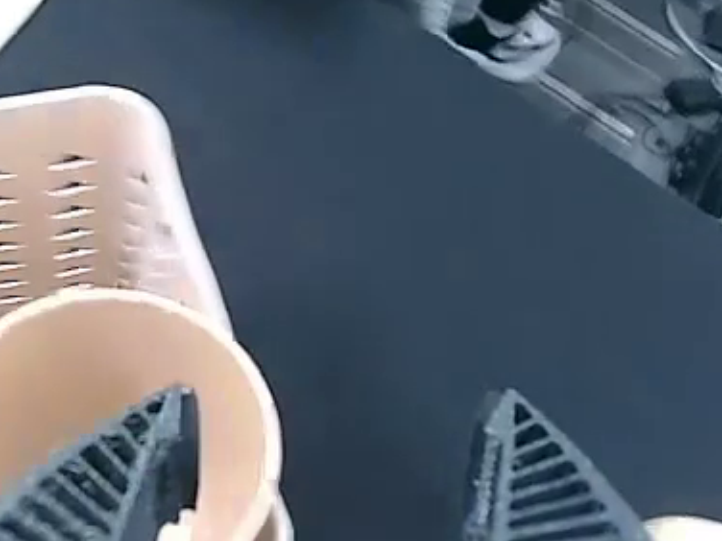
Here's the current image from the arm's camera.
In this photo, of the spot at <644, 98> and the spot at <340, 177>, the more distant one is the spot at <644, 98>.
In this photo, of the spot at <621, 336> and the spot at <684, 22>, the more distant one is the spot at <684, 22>.
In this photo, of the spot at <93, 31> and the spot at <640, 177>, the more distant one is the spot at <640, 177>.
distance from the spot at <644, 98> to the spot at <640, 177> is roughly 40 in
